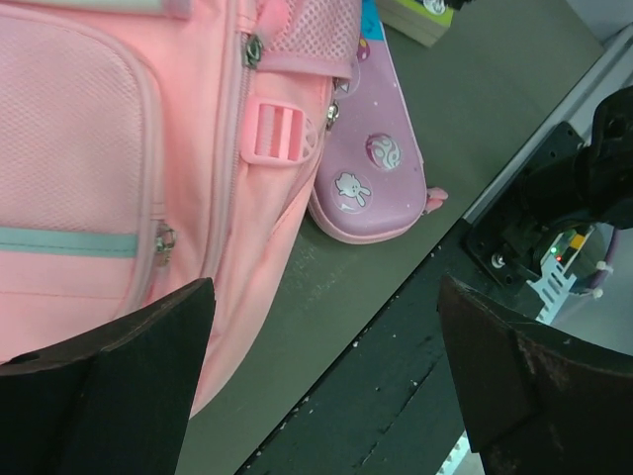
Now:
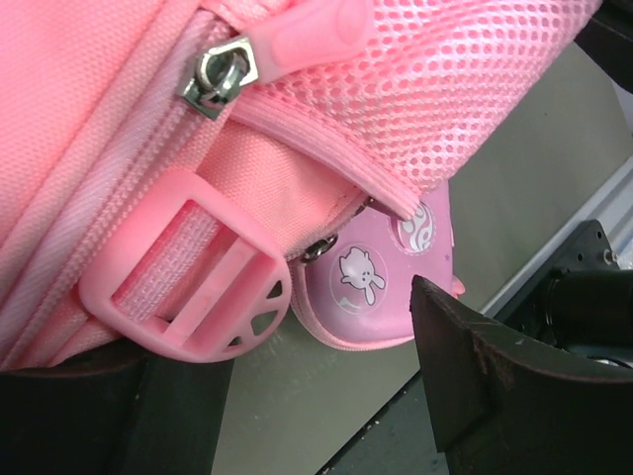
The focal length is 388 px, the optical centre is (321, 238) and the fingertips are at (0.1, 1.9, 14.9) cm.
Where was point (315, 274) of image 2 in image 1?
[320, 190]
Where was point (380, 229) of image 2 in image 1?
[359, 158]
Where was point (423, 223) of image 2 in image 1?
[390, 148]
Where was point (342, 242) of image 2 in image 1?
[335, 171]
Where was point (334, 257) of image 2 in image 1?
[332, 180]
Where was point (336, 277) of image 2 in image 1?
[335, 192]
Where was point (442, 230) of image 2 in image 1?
[408, 151]
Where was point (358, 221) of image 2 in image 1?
[341, 153]
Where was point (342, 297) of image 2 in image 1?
[342, 204]
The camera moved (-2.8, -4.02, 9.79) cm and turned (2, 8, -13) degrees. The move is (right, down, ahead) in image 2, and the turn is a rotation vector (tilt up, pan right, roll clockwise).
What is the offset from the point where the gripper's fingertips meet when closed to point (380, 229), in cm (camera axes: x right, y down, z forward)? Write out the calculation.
Match in image 1: (359, 158)
Lens distortion: small
Without the rotation = (359, 158) rotated by (-2, -8, 13) degrees = (320, 177)
Parallax in x = 320 - 380 = -60 px
Pixels from centre = 320 - 321 = -1 px
Depth = (focal length × move right - pixels from centre × move ahead) / parallax = (388 × (-2.8) - (-1) × 9.79) / (-60) = (-1086.4 - (-9.79)) / (-60) = -1076.61 / (-60) = 17.9 cm
Right of the camera = (x - centre x) × depth / focal length = (380 - 321) × 17.9 / 388 = 2.7 cm
Down from the camera = (y - centre y) × depth / focal length = (229 - 238) × 17.9 / 388 = -0.4 cm
Offset = (right, down, depth) - fingertips = (2.7, -0.4, 17.9) - (0.1, 1.9, 14.9) = (2.6, -2.3, 3.0) cm
Between the fingers? no
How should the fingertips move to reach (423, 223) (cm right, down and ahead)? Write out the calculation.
Match in image 1: (390, 148)
Lens distortion: small
Without the rotation = (390, 148) rotated by (-2, -8, 13) degrees = (352, 175)
Parallax in x = 352 - 423 = -71 px
Pixels from centre = 352 - 321 = 31 px
Depth = (focal length × move right - pixels from centre × move ahead) / parallax = (388 × (-2.8) - 31 × 9.79) / (-71) = (-1086.4 - 303.49) / (-71) = -1389.89 / (-71) = 19.6 cm
Right of the camera = (x - centre x) × depth / focal length = (423 - 321) × 19.6 / 388 = 5.2 cm
Down from the camera = (y - centre y) × depth / focal length = (223 - 238) × 19.6 / 388 = -0.8 cm
Offset = (right, down, depth) - fingertips = (5.2, -0.8, 19.6) - (0.1, 1.9, 14.9) = (5.1, -2.7, 4.7) cm
Between the fingers? no
